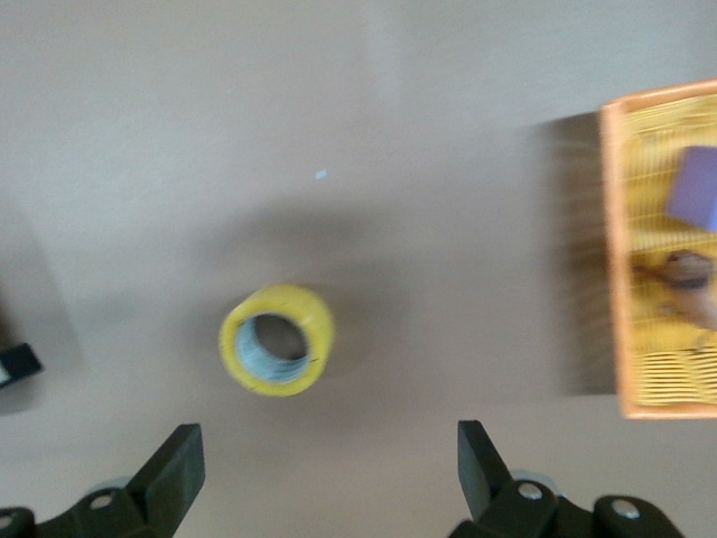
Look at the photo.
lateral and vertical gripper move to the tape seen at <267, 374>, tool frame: Left 9 cm, down 9 cm.
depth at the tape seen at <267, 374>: 47 cm.
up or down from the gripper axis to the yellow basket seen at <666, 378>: Down.
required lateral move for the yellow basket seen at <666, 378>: Right.
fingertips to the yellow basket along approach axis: 23 cm.
